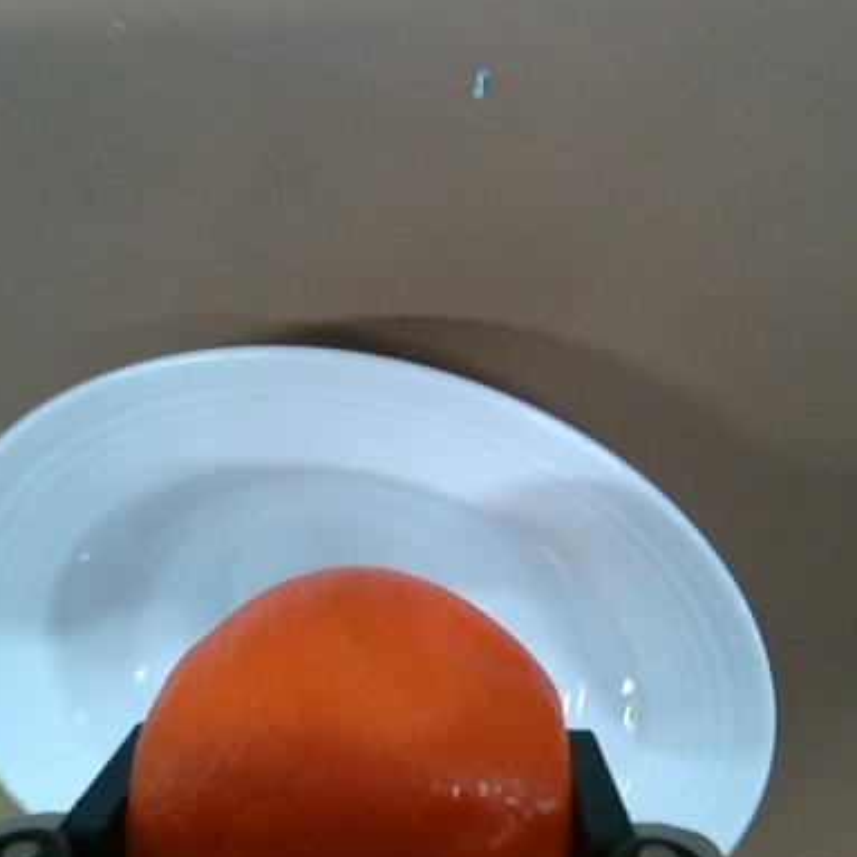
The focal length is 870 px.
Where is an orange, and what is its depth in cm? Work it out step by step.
Position in the image: (350, 790)
Edges: (133, 779), (569, 779)
Size in pixels = 569 - 133 = 436 px
Actual size ~ 6.8 cm
Depth = focal length * actual size / size in pixels = 870 * 6.8 / 436 = 13.6 cm
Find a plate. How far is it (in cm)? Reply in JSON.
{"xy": [191, 479], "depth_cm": 20.7}
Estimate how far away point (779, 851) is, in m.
0.268
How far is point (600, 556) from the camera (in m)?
0.196
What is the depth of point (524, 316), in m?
0.193
